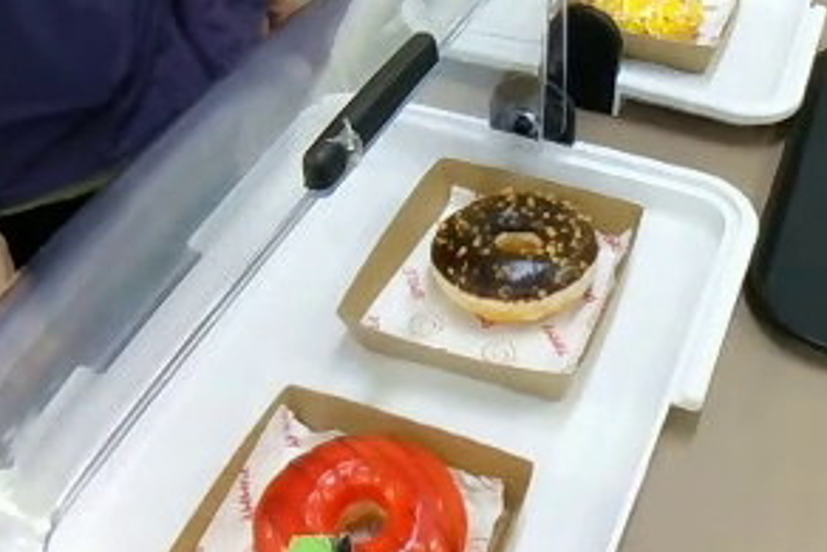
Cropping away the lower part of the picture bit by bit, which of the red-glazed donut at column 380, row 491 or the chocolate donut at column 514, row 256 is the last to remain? the chocolate donut
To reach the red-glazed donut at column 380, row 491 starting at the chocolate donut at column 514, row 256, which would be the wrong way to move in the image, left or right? right
